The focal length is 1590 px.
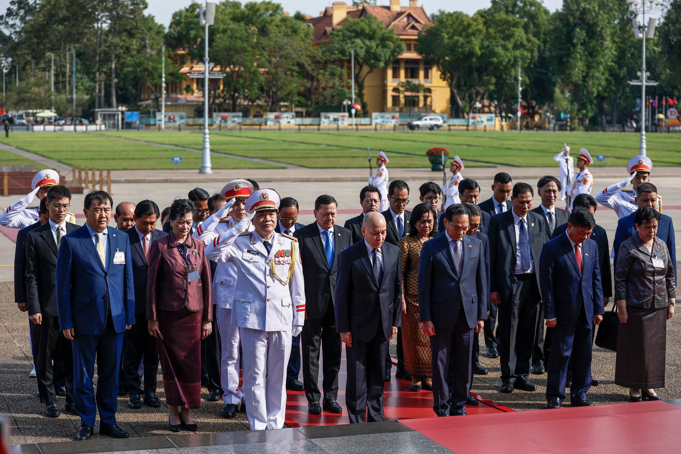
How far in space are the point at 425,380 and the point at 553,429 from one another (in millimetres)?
3462

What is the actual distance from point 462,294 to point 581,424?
1.71 m

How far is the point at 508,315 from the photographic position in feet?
52.0

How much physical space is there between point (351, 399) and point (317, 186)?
45632 mm

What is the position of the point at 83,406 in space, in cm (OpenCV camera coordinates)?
(-200, 139, 1237)

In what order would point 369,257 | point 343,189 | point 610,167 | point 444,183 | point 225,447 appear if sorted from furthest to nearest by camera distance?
point 610,167, point 343,189, point 444,183, point 369,257, point 225,447

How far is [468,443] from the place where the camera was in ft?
36.8

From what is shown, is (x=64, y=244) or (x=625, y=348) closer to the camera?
(x=64, y=244)

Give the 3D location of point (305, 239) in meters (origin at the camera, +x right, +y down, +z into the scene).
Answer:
(-0.31, 0.11, 14.28)

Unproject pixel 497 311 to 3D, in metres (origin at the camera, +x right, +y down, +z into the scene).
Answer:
(1.76, 0.95, 17.94)

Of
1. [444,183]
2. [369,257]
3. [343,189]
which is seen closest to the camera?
[369,257]

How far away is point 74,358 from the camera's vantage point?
1257 cm

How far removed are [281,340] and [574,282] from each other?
3.20 m

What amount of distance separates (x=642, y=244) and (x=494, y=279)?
188 cm

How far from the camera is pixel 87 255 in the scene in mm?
12391

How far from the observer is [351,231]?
15.3 meters

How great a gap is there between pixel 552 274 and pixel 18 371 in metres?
5.46

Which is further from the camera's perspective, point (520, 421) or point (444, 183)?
point (444, 183)

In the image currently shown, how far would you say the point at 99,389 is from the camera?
12531mm

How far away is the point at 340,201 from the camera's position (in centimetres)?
4884

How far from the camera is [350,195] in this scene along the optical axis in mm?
52875

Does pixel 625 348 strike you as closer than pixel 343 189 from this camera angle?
Yes

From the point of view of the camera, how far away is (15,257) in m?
13.4
